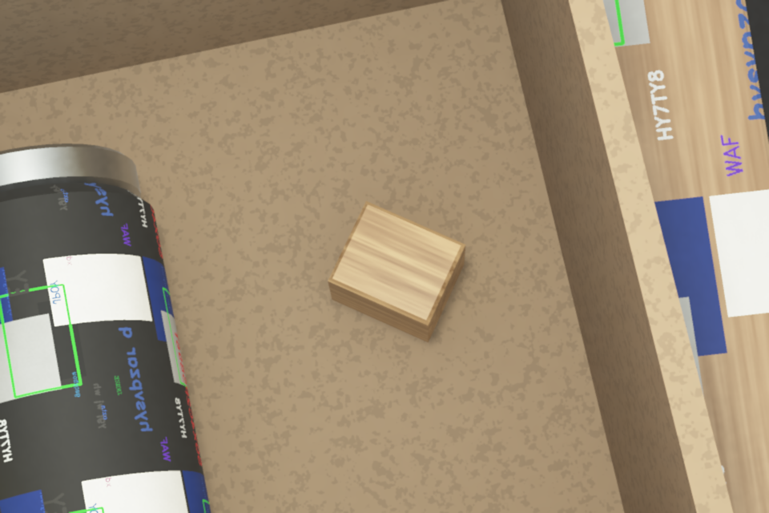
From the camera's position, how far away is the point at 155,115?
2.501 ft

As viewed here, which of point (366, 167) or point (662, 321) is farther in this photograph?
point (366, 167)

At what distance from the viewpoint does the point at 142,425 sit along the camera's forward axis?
2.148 feet

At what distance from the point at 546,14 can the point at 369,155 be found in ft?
0.43

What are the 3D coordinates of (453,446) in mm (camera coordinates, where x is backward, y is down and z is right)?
(-728, 72, 26)

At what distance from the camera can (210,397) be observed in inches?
28.93

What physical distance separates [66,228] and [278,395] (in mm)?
117

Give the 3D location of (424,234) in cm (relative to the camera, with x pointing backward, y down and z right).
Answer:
(-71.3, -0.8, 1.5)

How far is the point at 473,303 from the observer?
29.18 inches

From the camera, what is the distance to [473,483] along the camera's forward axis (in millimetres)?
725

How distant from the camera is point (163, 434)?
660 millimetres

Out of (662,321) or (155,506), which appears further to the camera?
(155,506)

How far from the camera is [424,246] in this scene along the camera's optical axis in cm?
71.2

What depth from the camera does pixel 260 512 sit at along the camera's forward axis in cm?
72.4

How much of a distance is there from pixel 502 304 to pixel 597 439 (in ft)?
0.21

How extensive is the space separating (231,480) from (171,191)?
11.6cm

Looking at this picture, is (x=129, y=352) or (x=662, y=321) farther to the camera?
(x=129, y=352)
